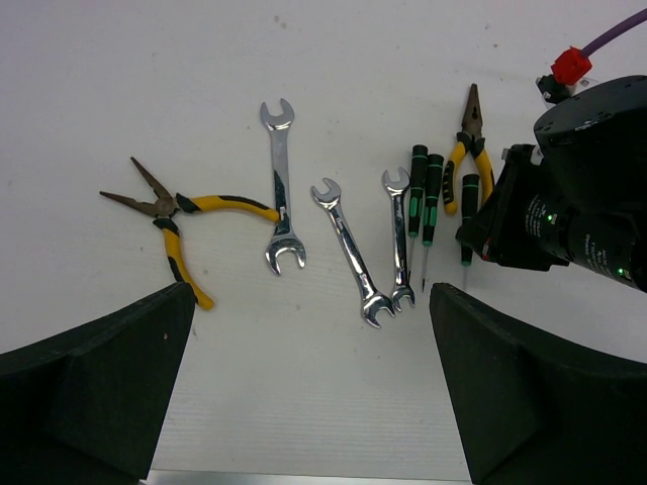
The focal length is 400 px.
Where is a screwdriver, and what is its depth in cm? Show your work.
Location: (435, 161)
Edges: (421, 289), (436, 153)
Size in pixels = √((436 - 421)² + (289 - 153)²) = 137 px
Physical size ≈ 14.3 cm
Depth = focal length · physical size / size in pixels = 400 · 14.3 / 137 = 41.8 cm
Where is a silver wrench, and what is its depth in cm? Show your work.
Location: (374, 302)
Edges: (325, 194), (377, 311)
Size in pixels = √((377 - 325)² + (311 - 194)²) = 128 px
Physical size ≈ 12.7 cm
Depth = focal length · physical size / size in pixels = 400 · 12.7 / 128 = 39.7 cm
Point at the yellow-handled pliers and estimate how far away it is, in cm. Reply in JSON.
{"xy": [167, 204], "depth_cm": 35.8}
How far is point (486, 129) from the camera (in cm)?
45.1
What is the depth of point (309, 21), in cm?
43.7
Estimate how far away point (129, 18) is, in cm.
40.0
